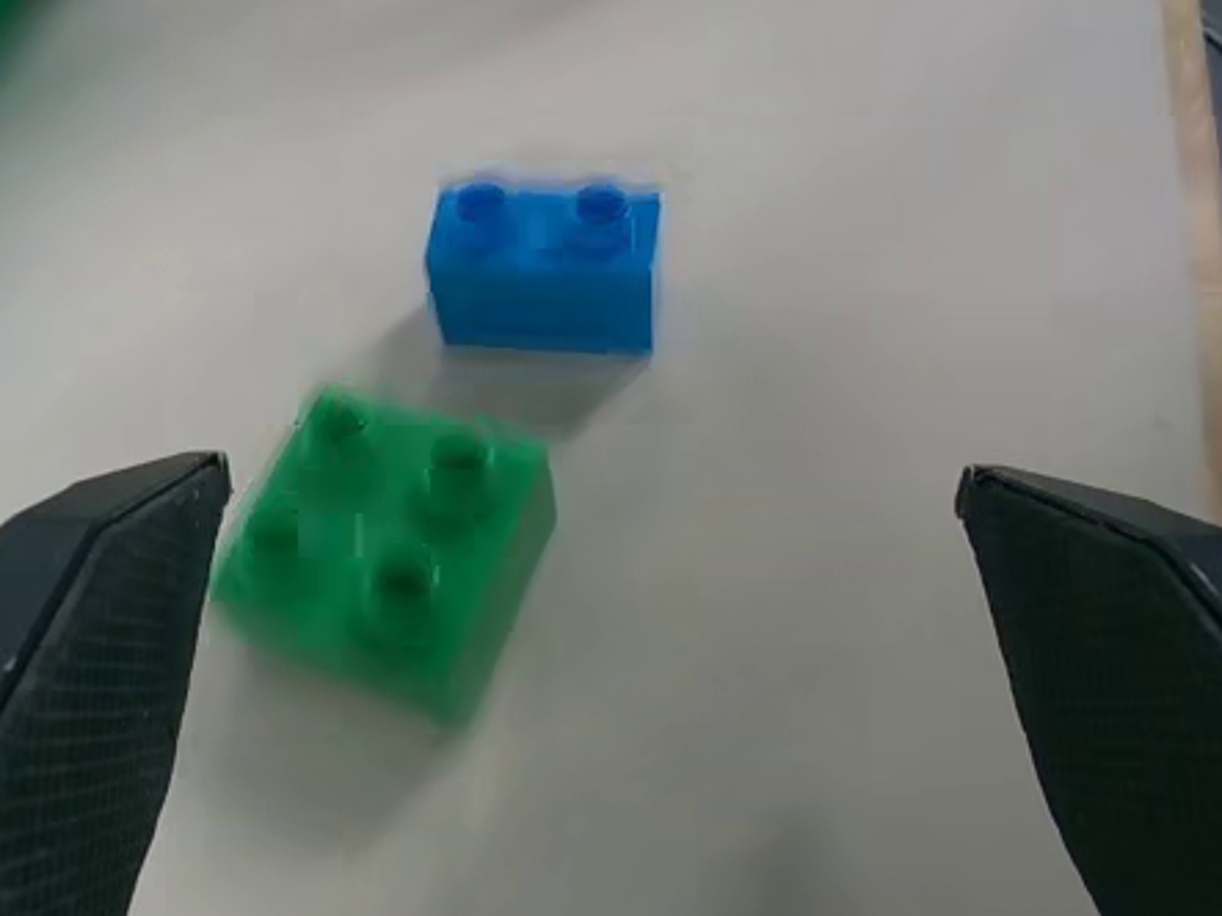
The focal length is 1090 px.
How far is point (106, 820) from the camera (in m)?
0.073
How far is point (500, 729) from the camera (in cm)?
12.9
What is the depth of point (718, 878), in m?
0.114
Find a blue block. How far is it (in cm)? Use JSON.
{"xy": [544, 266], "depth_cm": 15.0}
